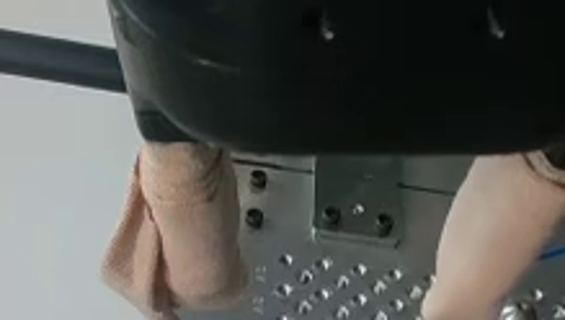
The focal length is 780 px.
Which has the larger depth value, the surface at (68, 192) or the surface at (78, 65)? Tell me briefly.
Farther: the surface at (68, 192)
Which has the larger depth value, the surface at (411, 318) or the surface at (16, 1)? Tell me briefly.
Farther: the surface at (16, 1)
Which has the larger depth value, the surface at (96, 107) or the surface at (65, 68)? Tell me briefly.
Farther: the surface at (96, 107)
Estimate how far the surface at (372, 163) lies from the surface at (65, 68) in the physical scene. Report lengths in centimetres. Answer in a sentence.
That's roughly 22.6 centimeters.
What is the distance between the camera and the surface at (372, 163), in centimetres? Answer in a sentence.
The depth is 47.3 centimeters.
